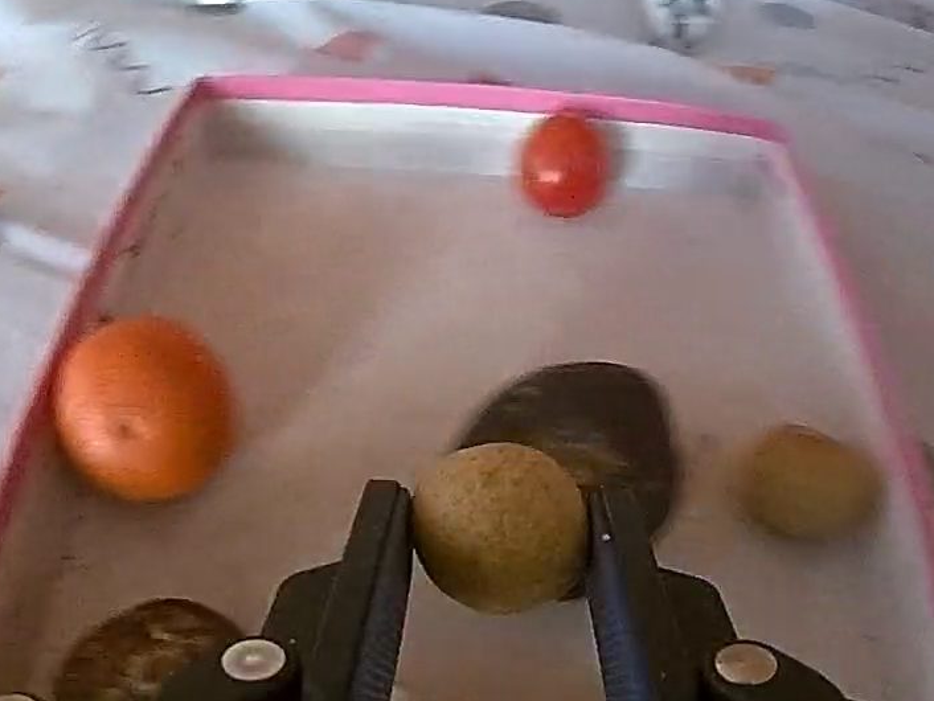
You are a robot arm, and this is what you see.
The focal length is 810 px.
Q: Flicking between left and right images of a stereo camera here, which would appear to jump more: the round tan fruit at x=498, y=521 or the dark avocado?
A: The round tan fruit.
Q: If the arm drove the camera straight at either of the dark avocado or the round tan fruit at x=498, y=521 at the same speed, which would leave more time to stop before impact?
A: The dark avocado.
